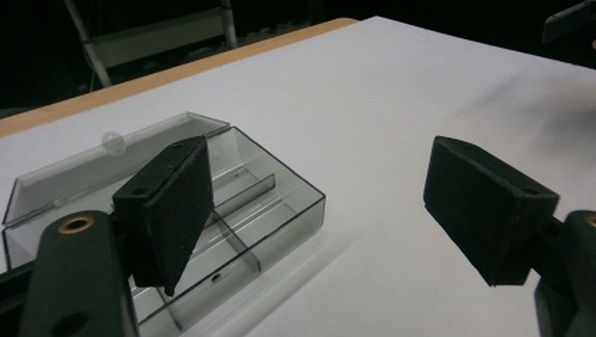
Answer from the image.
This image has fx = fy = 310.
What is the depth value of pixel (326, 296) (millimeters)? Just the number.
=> 209
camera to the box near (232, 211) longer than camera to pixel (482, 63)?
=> Nope.
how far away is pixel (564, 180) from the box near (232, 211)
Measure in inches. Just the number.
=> 12.3
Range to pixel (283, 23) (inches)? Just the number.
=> 92.4
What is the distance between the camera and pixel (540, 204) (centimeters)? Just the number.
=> 7.1
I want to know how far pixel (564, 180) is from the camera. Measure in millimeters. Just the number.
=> 290
